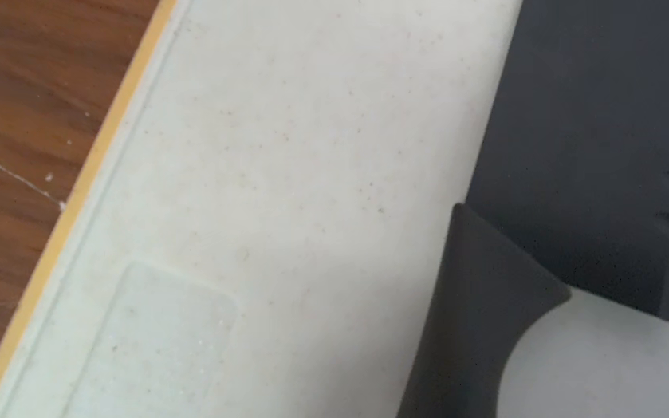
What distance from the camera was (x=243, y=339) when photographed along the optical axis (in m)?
0.145

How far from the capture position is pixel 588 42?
161 millimetres

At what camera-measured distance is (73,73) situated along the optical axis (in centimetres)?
16.6

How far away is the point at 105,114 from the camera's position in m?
0.162

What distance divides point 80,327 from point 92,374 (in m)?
0.012

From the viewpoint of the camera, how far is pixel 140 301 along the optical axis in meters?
0.148

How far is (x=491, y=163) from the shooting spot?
0.498ft

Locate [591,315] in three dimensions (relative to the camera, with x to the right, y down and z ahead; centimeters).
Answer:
(7.2, 2.8, 14.4)

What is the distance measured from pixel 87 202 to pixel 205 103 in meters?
0.042

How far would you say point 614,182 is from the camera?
150mm

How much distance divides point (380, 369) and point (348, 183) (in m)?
0.049

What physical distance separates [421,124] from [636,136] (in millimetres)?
64

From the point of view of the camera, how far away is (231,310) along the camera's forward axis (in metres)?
0.146

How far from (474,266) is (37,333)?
0.118 meters

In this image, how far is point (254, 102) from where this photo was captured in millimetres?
160

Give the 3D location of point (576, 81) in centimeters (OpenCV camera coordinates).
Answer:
(7.3, -3.5, 15.7)

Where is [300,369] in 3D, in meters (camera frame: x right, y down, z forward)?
(-0.008, 0.040, 0.143)

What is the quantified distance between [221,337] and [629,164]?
0.124 metres
